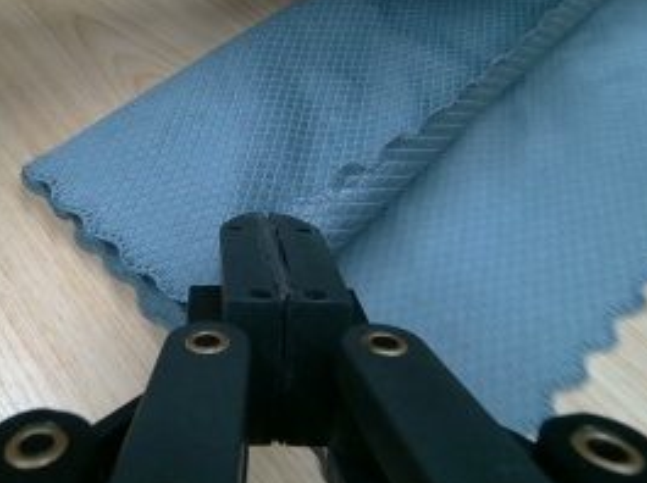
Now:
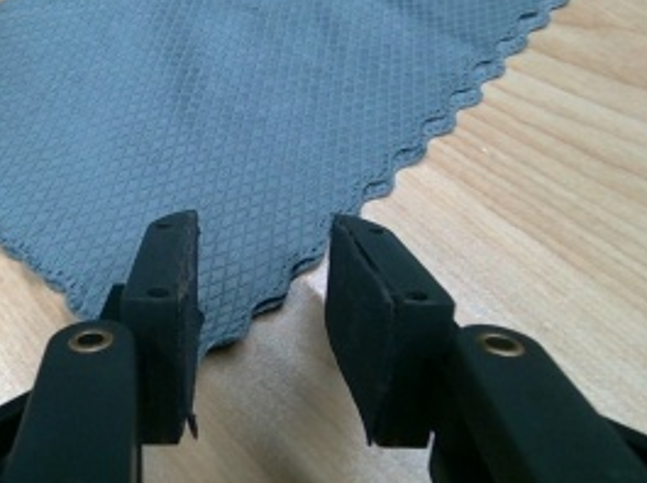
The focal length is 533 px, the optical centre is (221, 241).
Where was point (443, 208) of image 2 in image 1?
out of view
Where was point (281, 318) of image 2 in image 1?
out of view
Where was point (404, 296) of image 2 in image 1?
on the gripper
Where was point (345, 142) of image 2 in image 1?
[554, 285]
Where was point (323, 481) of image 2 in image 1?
out of view
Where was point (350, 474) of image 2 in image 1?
out of view
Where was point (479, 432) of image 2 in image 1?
on the gripper
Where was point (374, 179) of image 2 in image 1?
[593, 329]
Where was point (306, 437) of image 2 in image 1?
out of view
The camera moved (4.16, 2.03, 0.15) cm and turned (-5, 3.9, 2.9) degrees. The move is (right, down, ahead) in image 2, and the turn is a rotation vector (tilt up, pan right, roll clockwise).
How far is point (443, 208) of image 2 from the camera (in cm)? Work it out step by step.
In image 1: out of view, so can't triangulate
Depth ≈ 12.4 cm
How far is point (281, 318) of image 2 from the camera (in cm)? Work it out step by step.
In image 1: out of view, so can't triangulate
Depth ≈ 11.1 cm
